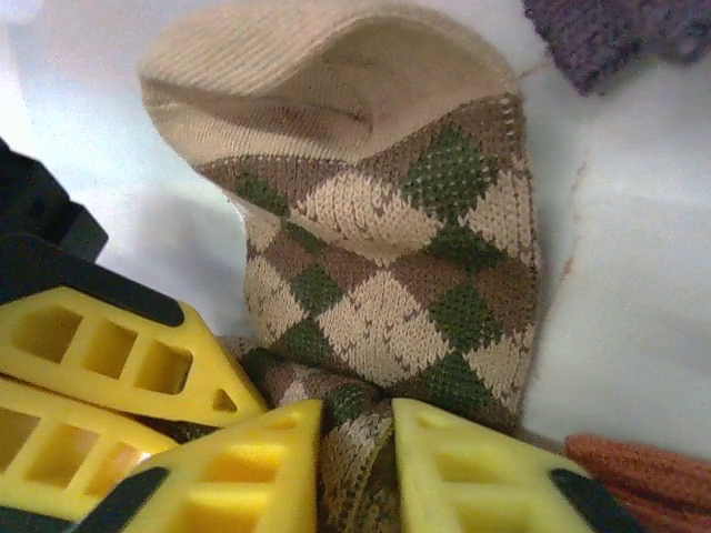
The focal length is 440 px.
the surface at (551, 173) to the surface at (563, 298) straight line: 2.2 cm
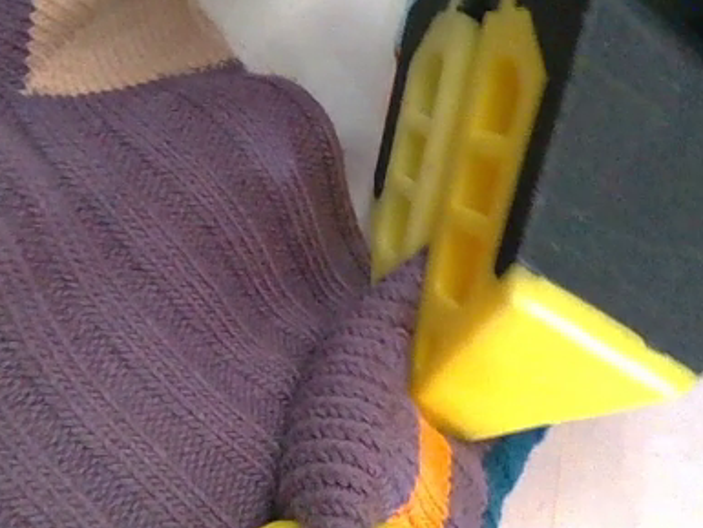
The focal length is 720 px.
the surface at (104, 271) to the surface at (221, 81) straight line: 4.8 cm
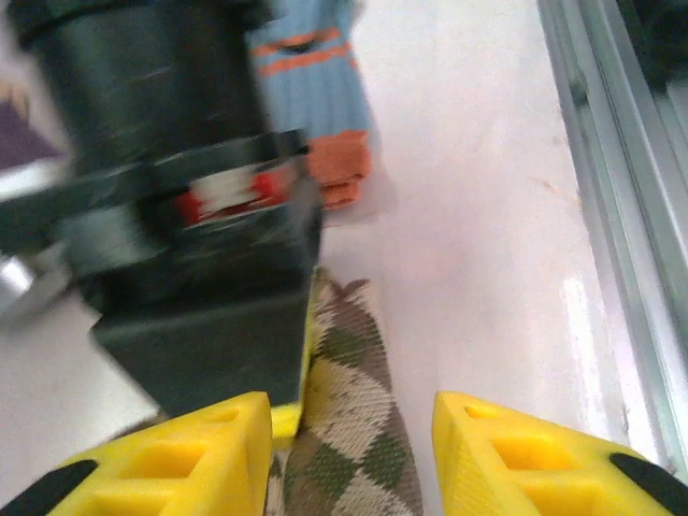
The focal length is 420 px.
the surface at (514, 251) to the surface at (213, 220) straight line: 14.2 cm
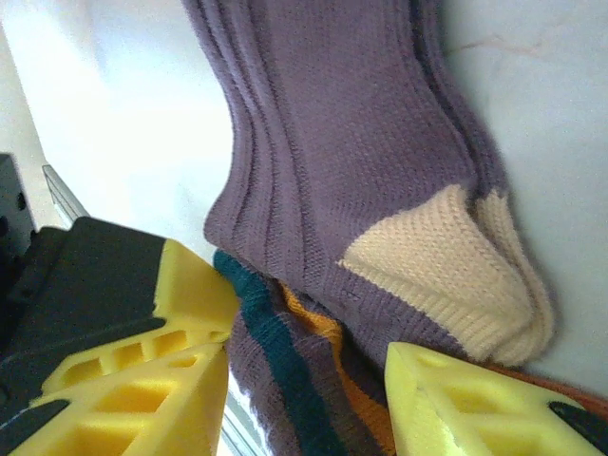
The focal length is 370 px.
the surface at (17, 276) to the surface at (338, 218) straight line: 10.2 cm
